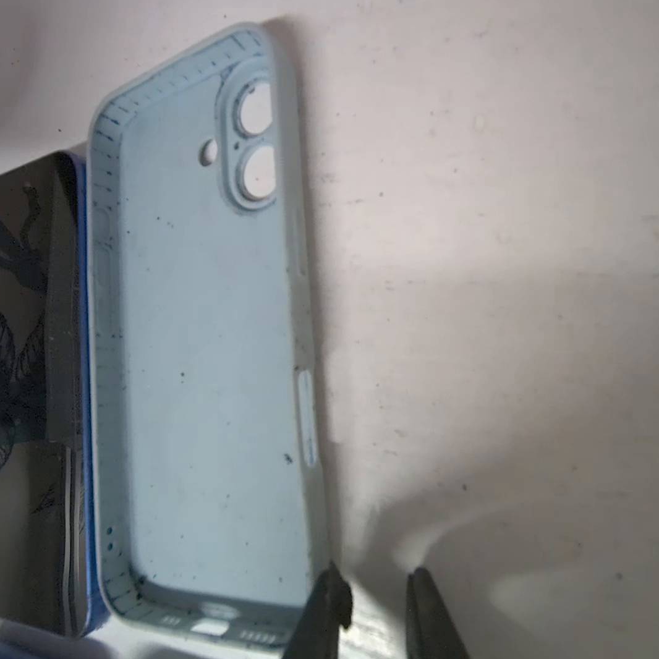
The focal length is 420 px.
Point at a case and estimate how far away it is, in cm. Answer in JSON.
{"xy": [209, 471], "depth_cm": 12.1}
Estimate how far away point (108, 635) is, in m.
0.13
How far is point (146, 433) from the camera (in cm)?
13.0
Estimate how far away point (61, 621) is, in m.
0.14
